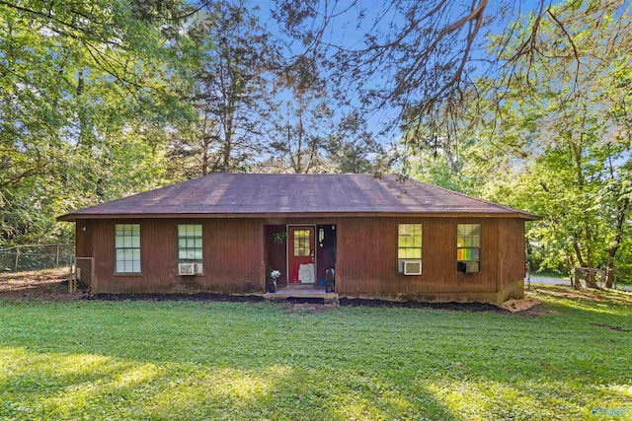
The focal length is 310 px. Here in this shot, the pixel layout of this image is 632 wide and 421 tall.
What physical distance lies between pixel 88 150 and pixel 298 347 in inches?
411

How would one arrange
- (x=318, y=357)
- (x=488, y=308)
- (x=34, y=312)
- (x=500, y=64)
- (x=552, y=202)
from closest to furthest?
(x=318, y=357)
(x=500, y=64)
(x=34, y=312)
(x=488, y=308)
(x=552, y=202)

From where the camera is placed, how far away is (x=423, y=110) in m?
4.82

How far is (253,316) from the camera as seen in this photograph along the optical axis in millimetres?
5973

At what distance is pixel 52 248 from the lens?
1238cm

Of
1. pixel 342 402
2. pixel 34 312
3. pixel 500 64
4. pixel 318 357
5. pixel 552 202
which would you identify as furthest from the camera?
pixel 552 202

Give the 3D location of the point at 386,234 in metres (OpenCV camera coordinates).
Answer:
(1.75, 0.59, 7.76)

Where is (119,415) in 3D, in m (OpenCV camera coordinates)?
(-1.65, 1.73, 2.63)

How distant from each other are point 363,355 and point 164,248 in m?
6.02

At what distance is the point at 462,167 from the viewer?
2067 centimetres

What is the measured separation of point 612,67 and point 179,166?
16.4 metres

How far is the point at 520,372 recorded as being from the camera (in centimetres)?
363

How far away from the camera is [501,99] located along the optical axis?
495 centimetres

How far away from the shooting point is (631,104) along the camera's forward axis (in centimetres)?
691

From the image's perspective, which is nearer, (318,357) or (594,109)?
(318,357)

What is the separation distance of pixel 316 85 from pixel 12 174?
1072 cm

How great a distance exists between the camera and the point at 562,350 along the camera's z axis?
4.40 metres

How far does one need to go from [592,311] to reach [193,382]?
8.89 meters

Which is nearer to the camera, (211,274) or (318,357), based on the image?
(318,357)

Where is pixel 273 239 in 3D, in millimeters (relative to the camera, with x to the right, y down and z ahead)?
(-1197, 798, 8703)

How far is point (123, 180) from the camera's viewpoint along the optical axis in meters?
13.0

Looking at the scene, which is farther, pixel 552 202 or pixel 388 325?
pixel 552 202

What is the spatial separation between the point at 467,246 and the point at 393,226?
1934 mm
